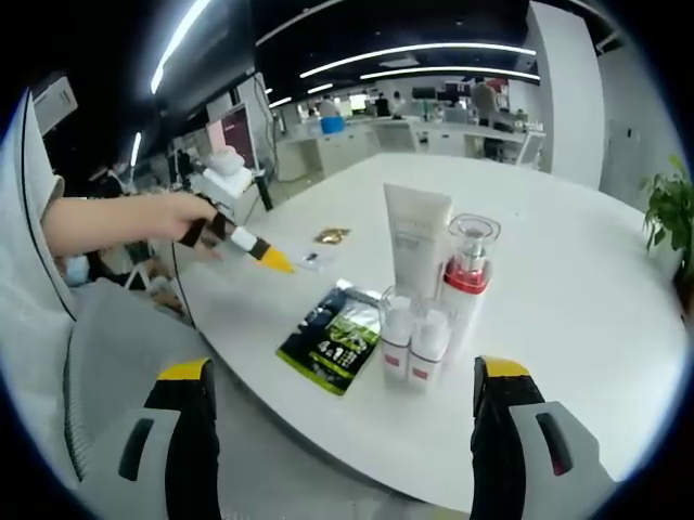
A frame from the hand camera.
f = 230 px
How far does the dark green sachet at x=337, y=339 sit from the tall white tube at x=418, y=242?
17.3 centimetres
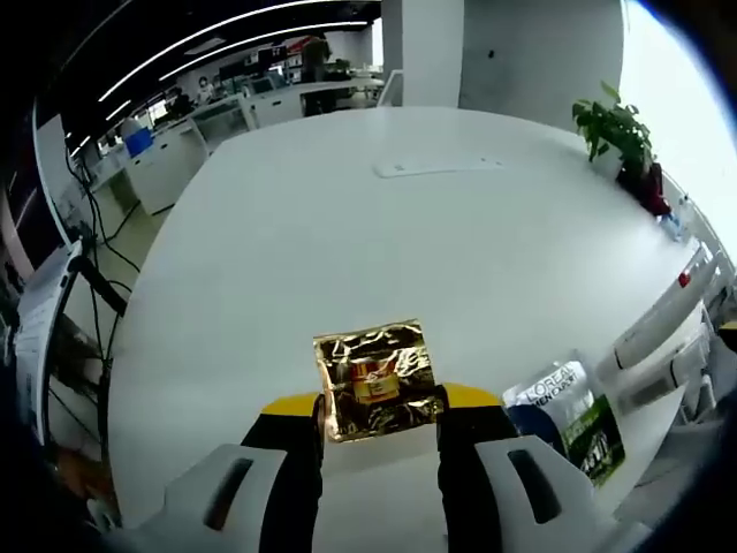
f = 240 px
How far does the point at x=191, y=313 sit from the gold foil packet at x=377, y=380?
23.8 centimetres
